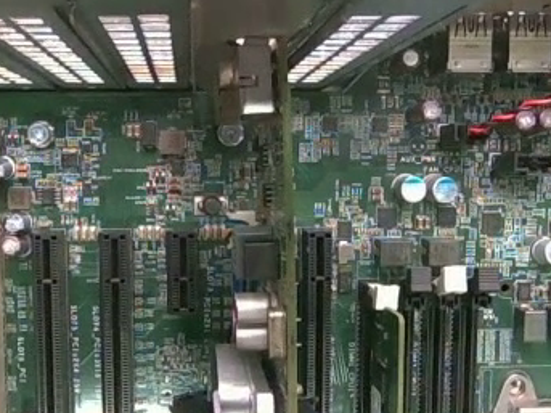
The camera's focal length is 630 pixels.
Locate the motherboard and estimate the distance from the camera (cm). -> (100, 161), 19 cm
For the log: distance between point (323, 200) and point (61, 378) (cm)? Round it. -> 10 cm
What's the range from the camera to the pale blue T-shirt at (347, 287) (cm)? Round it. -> no pale blue T-shirt visible
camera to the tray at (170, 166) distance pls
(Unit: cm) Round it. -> can't see any tray
